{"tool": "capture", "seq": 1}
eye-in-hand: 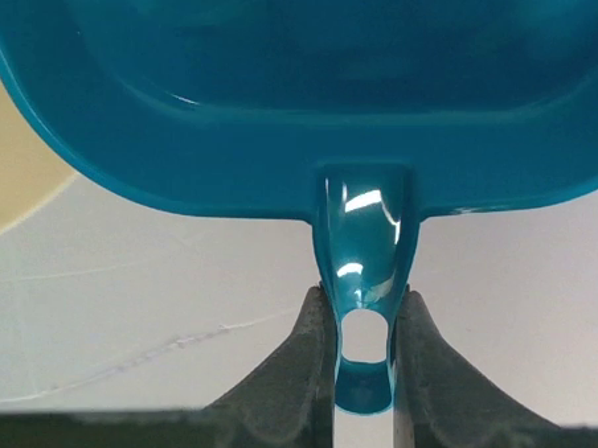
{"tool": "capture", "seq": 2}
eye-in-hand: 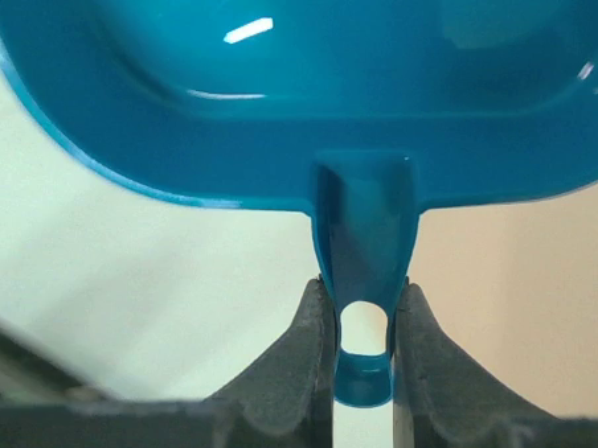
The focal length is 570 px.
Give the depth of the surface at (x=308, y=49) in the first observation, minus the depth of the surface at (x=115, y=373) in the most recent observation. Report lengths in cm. -29
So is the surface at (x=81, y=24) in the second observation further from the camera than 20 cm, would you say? No
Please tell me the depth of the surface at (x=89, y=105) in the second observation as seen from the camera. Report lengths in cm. 11
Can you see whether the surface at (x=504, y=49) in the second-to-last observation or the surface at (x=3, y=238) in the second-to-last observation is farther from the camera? surface at (x=3, y=238) in the second-to-last observation
